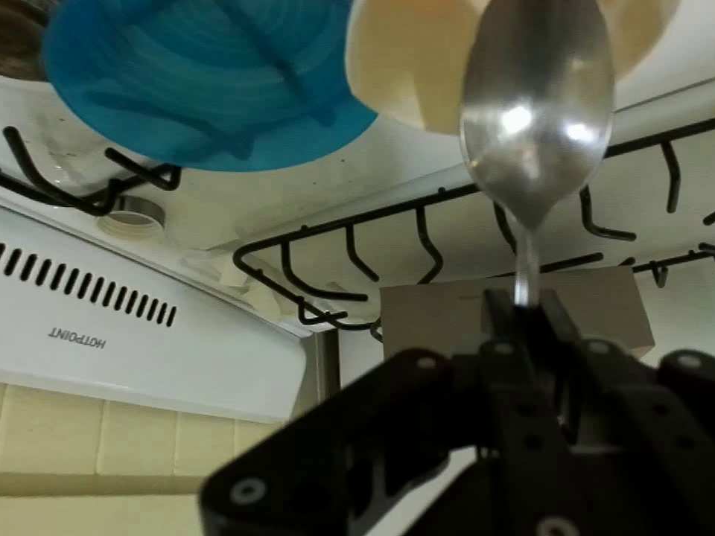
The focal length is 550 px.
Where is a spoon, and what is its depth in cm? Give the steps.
Position in the image: (538, 126)
Edges: (462, 150), (603, 154)
Apparent size = √((603 − 462)² + (154 − 150)²) = 141 px
True size ≈ 4.1 cm
Depth = focal length × true size / apparent size = 550 × 4.1 / 141 = 16.0 cm
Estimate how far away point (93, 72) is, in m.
0.196
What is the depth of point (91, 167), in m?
0.365
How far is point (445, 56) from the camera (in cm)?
15.6
